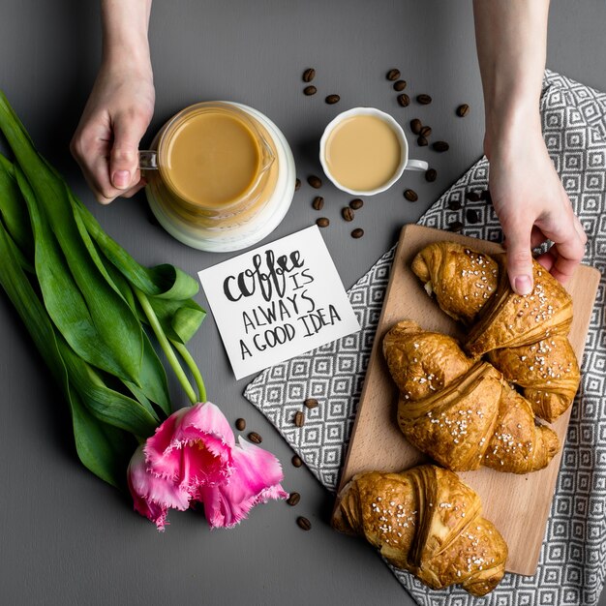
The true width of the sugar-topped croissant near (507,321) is 8.2 centimeters.
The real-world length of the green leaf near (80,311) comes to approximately 17.6 centimeters.
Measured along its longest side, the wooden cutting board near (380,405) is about 27.3 centimeters.
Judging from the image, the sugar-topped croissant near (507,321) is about 15.2 centimeters long.
